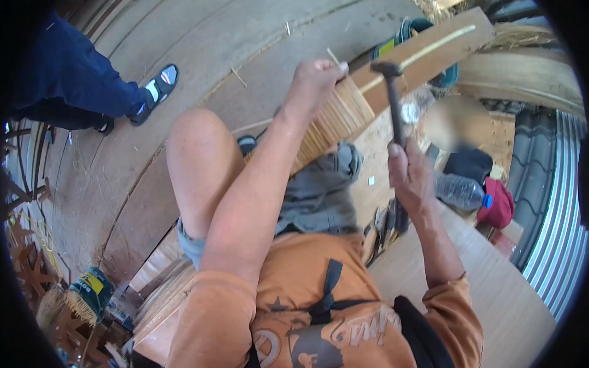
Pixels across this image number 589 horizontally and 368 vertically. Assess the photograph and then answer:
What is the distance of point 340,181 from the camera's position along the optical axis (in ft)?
1.096

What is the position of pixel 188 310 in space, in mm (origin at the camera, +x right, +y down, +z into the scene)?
(-112, 133, 148)

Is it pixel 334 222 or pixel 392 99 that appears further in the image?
pixel 334 222

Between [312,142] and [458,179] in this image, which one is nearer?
[312,142]

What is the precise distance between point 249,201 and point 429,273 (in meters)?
0.336

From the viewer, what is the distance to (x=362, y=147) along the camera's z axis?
1.587 ft

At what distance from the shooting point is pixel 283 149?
0.233 meters

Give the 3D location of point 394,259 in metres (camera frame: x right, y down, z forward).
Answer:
(0.319, 0.245, 0.527)

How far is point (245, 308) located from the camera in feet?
0.565

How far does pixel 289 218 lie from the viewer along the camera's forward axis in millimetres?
333

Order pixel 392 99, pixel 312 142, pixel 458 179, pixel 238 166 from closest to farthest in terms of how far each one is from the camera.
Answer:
1. pixel 392 99
2. pixel 238 166
3. pixel 312 142
4. pixel 458 179

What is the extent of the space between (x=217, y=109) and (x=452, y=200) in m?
0.831

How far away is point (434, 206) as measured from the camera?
0.223 meters

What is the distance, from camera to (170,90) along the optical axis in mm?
575

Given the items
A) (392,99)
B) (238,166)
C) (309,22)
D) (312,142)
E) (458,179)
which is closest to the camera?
(392,99)

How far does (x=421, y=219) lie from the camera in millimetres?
231

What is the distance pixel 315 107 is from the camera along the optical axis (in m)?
0.243

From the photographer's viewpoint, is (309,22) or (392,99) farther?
(309,22)

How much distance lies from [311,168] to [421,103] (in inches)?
18.30

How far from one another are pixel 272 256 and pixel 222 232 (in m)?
0.106

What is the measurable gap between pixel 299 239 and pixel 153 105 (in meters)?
0.737

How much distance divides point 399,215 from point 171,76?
2.798 feet

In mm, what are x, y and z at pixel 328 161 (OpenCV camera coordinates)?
(59, -39, 324)
